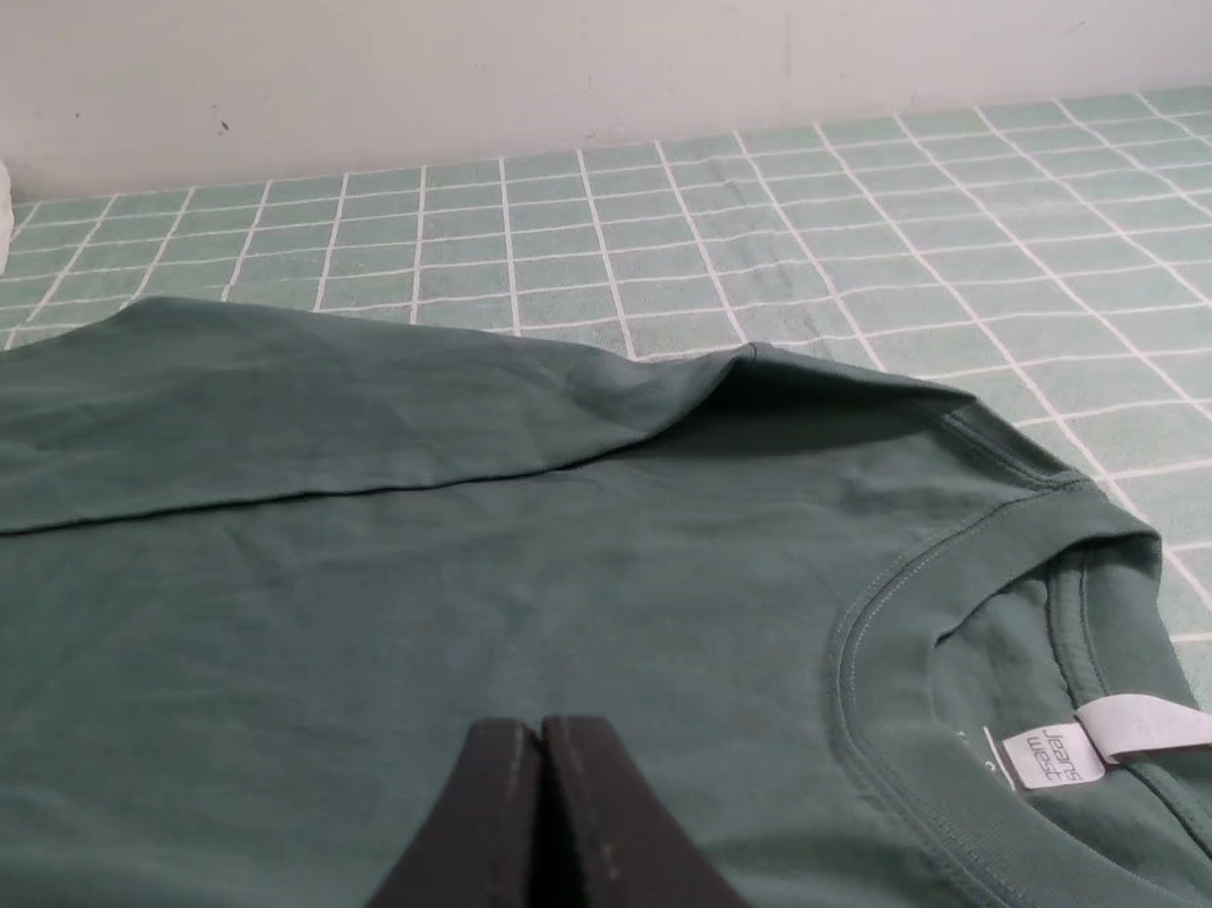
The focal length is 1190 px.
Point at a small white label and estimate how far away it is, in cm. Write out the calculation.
Pixel: (1053, 755)
Edge pixels: (1012, 767), (1094, 748)
Size in pixels = √((1094 − 1012)² + (767 − 748)²) = 84 px
Actual size ≈ 2.2 cm
Depth = focal length × actual size / size in pixels = 1190 × 2.2 / 84 = 31.2 cm
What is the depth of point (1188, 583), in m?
0.36
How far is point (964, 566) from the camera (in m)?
0.38
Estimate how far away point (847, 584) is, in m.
0.38
